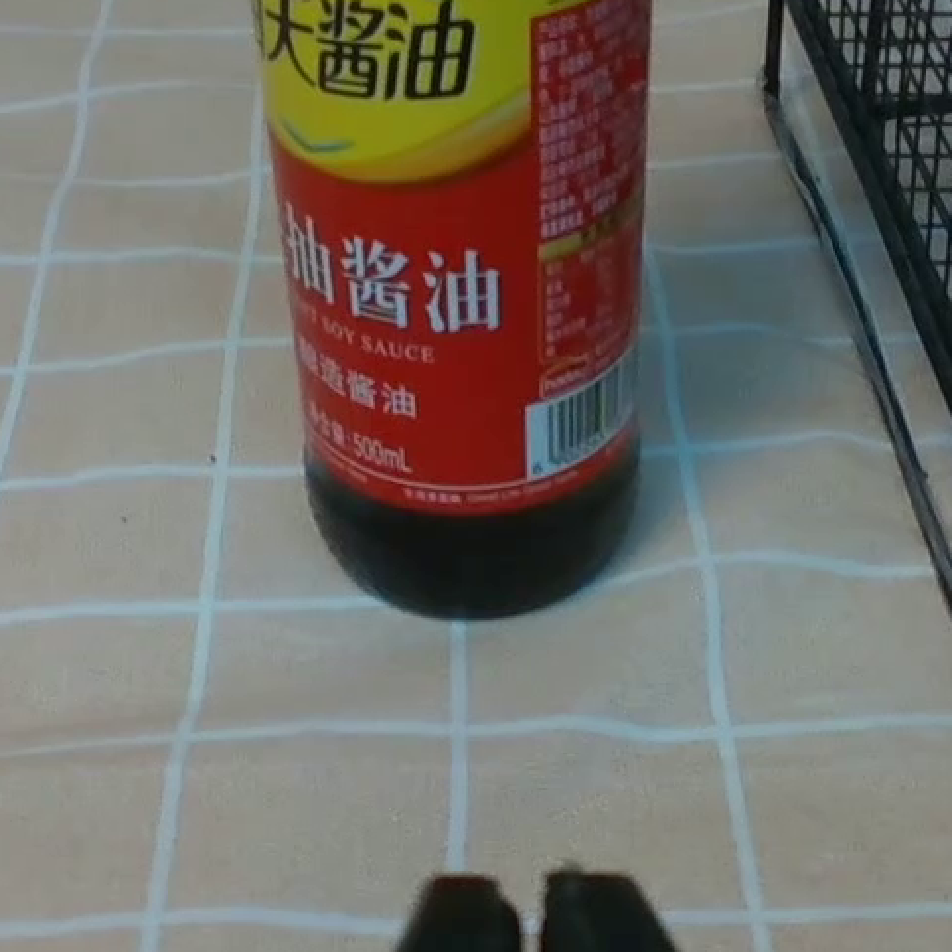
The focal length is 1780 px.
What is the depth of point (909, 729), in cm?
31.3
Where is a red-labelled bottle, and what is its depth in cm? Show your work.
Position in the image: (453, 222)
Edges: (281, 224), (642, 224)
Size in pixels = 642 - 281 = 361 px
Actual size ~ 5.9 cm
Distance from the camera = focal length * actual size / size in pixels = 1780 * 5.9 / 361 = 29.1 cm
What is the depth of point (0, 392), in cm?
39.1
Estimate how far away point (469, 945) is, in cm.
10.2
